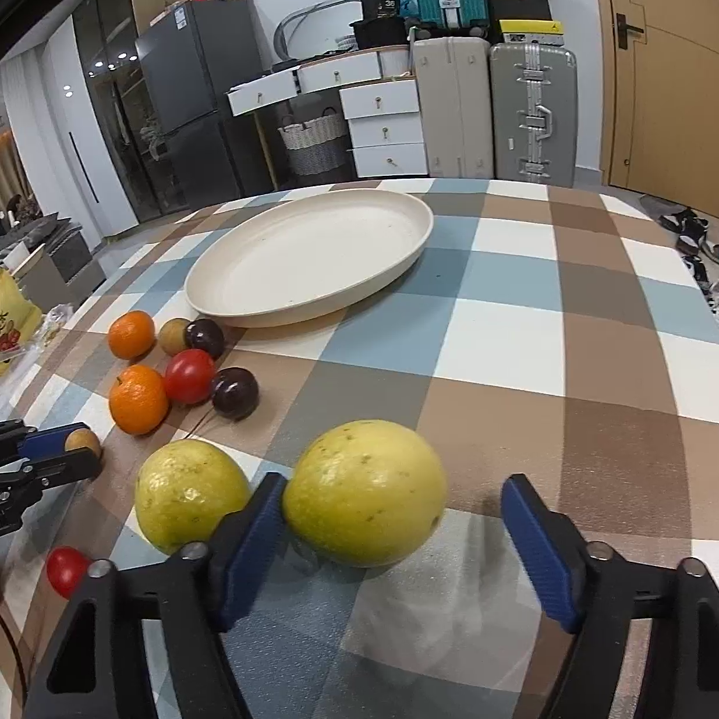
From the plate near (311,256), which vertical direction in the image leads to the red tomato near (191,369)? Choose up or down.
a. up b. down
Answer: b
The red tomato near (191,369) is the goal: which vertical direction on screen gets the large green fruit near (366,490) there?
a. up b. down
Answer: a
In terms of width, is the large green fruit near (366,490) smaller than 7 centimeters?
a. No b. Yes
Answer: b
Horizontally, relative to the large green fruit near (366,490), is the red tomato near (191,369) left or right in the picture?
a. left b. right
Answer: a
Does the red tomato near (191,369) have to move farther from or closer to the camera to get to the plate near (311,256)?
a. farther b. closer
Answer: a
